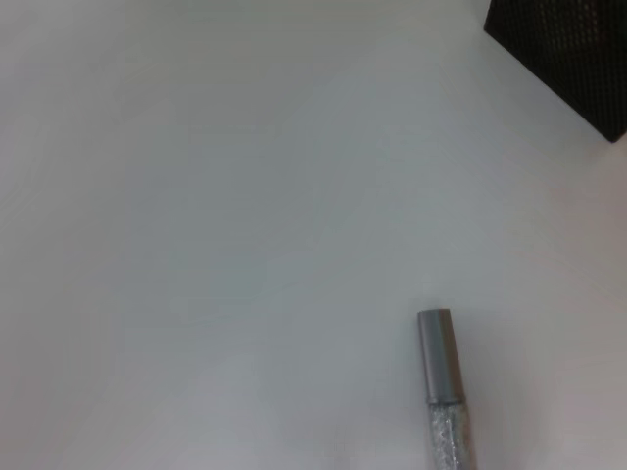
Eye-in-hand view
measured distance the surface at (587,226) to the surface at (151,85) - 0.187 m
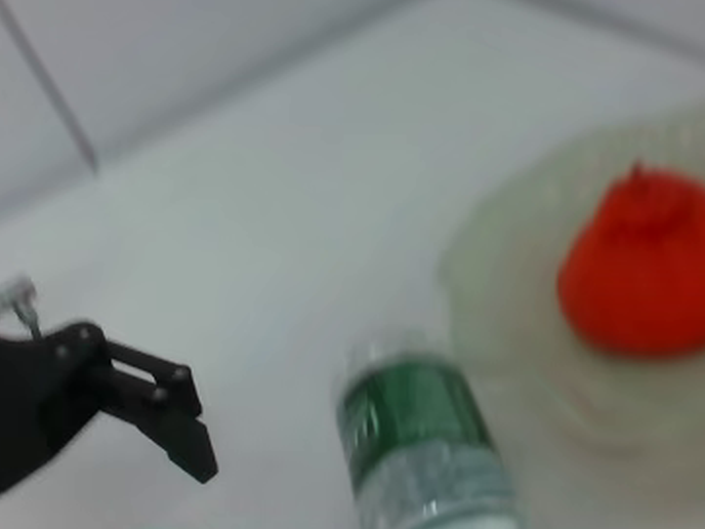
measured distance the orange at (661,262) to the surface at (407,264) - 0.180 m
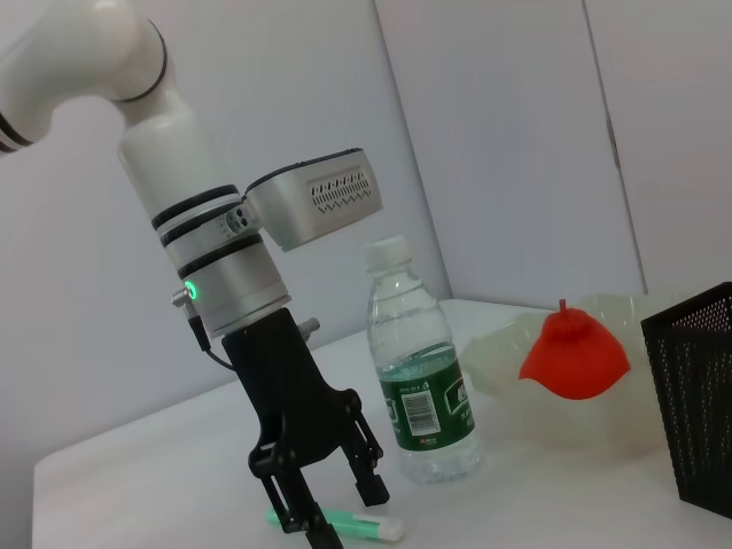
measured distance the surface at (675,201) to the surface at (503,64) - 0.262 m
